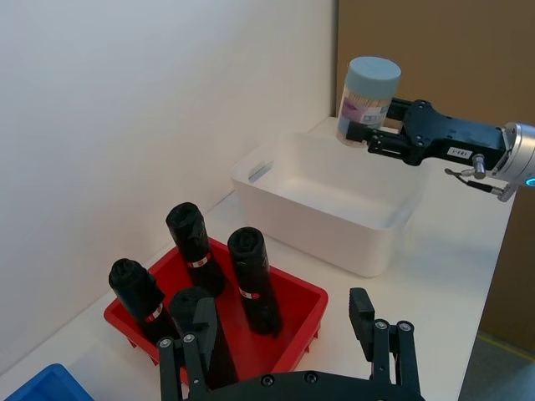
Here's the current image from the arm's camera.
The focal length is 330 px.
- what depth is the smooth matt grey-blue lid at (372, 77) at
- Approx. 31.1 cm.
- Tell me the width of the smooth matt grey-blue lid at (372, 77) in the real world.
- Approx. 4.8 cm.
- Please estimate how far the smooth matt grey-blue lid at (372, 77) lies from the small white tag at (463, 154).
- Approx. 12.0 cm.
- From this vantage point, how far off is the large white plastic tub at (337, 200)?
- Approx. 66.3 cm.
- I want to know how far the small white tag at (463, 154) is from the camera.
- Approx. 32.6 cm.
